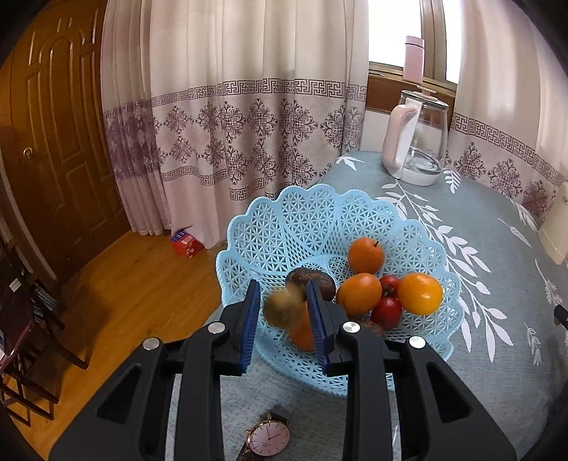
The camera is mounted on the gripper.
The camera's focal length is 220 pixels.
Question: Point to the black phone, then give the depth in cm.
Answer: Not found.

Question: At which pixel can you see a light blue lattice basket, and how far away, in cm?
Answer: [309, 213], 24.4 centimetres

